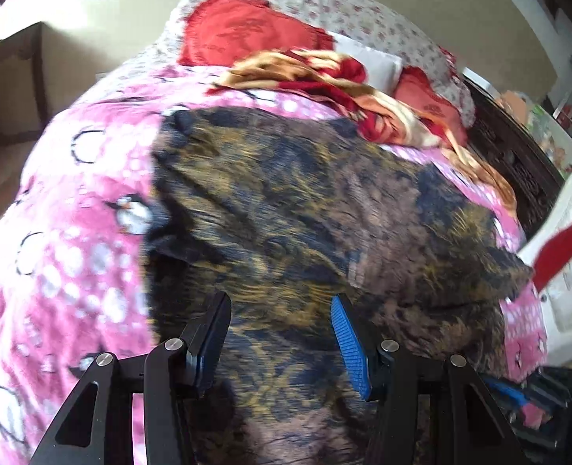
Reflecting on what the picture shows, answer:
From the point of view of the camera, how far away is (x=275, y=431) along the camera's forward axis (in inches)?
4.63

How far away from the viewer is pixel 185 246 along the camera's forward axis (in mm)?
163

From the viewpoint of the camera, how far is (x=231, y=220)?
0.187m

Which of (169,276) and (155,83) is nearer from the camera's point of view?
(169,276)

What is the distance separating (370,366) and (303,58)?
0.444 meters

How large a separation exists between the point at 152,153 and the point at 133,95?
0.246 meters

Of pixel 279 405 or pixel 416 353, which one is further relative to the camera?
pixel 416 353

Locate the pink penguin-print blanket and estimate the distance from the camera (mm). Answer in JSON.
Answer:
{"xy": [78, 220], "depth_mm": 146}

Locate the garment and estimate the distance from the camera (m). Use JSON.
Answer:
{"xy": [303, 228], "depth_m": 0.202}

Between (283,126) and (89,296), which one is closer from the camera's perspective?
(89,296)

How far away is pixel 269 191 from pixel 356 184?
0.089 meters

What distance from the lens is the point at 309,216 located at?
0.207 metres

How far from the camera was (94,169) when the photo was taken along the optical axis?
186 mm

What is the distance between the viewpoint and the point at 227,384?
12.9 cm

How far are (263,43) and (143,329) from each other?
26.26 inches

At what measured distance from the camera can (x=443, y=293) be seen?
8.59 inches

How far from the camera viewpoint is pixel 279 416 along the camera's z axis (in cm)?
12.4

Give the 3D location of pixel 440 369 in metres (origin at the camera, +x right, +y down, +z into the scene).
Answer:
(0.055, 0.047, 0.063)

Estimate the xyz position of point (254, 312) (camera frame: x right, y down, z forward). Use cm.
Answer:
(-2.2, 5.6, 16.2)
